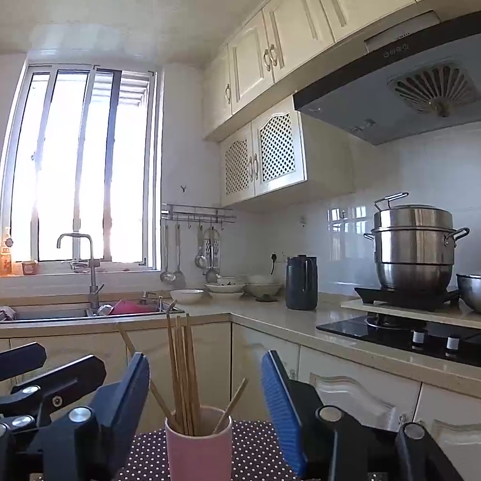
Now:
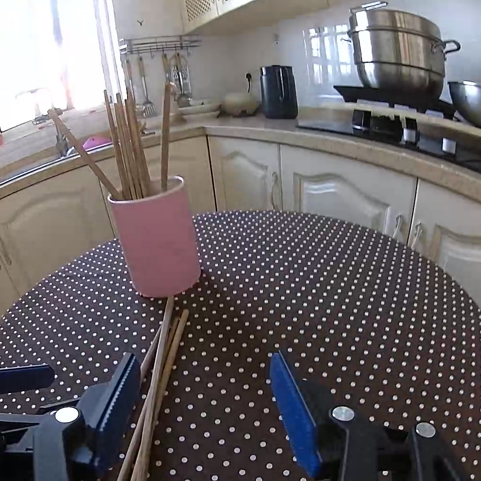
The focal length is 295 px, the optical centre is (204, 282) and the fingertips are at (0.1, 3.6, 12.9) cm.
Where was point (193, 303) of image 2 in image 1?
out of view
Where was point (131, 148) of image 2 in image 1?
[187, 377]
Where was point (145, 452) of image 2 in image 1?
out of view
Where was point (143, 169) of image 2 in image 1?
[194, 396]
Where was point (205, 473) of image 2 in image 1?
out of view
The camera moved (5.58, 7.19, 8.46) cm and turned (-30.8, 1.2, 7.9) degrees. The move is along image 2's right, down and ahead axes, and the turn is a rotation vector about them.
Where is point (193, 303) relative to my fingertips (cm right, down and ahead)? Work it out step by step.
Match in image 1: out of view, so can't triangulate
Depth ≈ 29.9 cm
Right of the camera = (x - centre x) * depth / focal length = (193 - 204) * 29.9 / 295 = -1.1 cm
Down from the camera = (y - centre y) * depth / focal length = (303 - 282) * 29.9 / 295 = 2.1 cm
Offset = (right, down, depth) - fingertips = (-1.1, 2.1, 29.9) - (0.1, 3.6, 12.9) = (-1.2, -1.5, 17.0) cm
Between the fingers? no
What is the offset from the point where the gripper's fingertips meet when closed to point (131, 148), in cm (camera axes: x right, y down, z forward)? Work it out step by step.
Match in image 1: (187, 377)
Lens distortion: too large to triangulate
Depth ≈ 30.2 cm
Right of the camera ≈ -8.3 cm
Down from the camera ≈ -15.1 cm
Offset = (right, down, depth) - fingertips = (-8.3, -15.1, 30.2) - (0.1, 3.6, 12.9) = (-8.4, -18.7, 17.3) cm
Between the fingers? no
